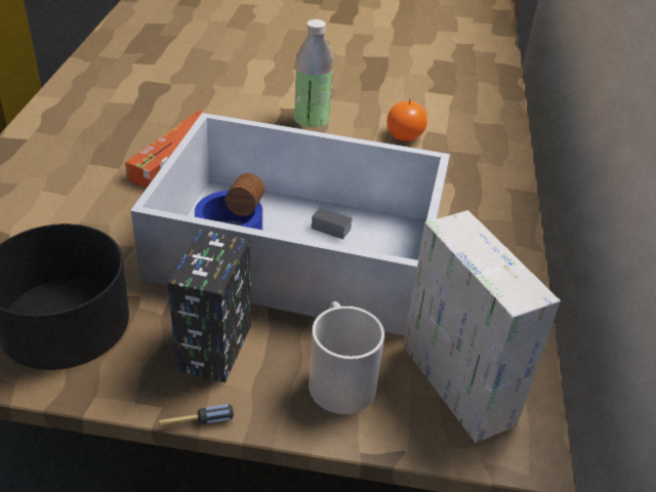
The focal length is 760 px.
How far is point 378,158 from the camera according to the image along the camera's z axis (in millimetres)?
1129

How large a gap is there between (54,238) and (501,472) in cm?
62.3

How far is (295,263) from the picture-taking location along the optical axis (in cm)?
95.8

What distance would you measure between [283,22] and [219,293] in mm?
1066

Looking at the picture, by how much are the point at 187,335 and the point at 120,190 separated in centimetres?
41.3

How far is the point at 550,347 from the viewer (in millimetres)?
990

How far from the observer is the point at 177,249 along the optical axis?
99.0 centimetres

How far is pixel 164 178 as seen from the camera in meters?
1.03

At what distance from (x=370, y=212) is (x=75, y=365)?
0.50m

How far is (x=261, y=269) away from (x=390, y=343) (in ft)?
0.62

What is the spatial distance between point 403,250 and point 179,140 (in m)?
0.42

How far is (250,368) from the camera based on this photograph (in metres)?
0.93

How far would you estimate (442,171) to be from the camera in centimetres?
107.4

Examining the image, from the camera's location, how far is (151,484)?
5.043 feet

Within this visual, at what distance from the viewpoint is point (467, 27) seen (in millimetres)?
1752

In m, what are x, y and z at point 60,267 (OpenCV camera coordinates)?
(-0.361, 0.028, 1.016)

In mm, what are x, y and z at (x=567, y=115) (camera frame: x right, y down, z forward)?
(463, -253, 1493)

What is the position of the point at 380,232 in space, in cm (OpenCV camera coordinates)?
(7.9, -2.1, 115.0)
